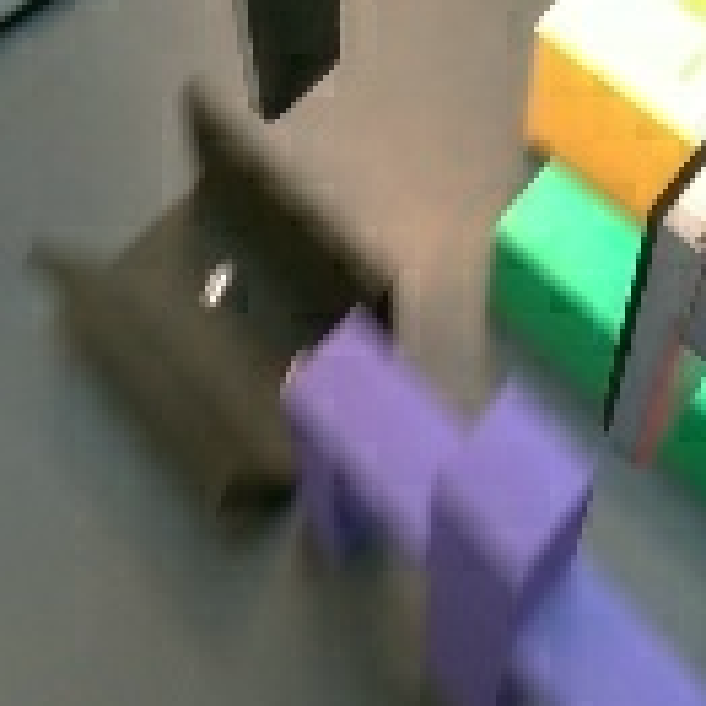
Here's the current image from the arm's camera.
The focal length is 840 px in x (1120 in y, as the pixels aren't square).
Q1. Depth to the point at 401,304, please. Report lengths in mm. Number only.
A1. 364

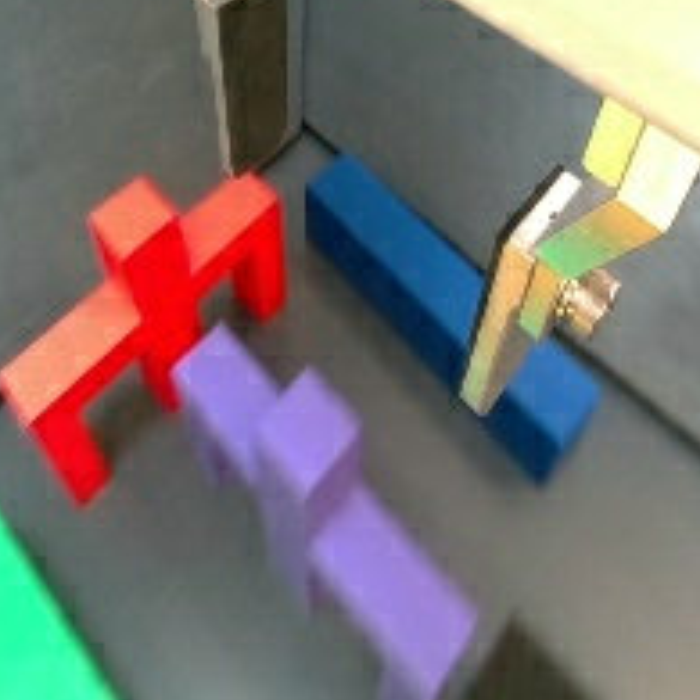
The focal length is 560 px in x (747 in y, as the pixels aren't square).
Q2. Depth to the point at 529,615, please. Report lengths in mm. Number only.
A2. 281

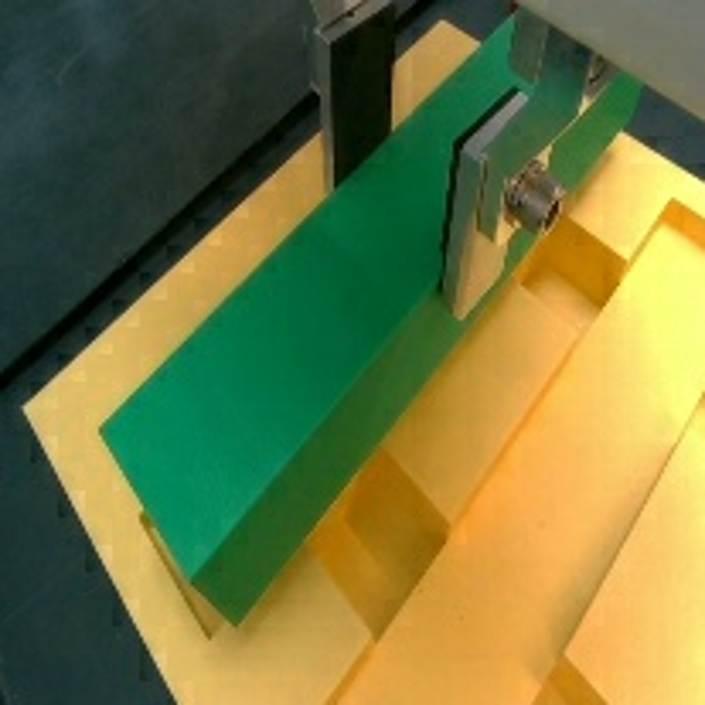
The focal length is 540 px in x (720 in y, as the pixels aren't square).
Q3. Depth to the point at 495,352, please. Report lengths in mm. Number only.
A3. 182

